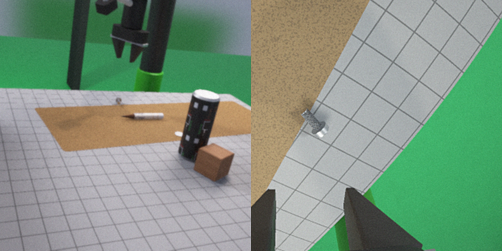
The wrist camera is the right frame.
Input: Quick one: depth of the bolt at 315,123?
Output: About 0.8 feet
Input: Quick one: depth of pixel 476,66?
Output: About 4.1 feet
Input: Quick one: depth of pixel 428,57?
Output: About 0.9 feet
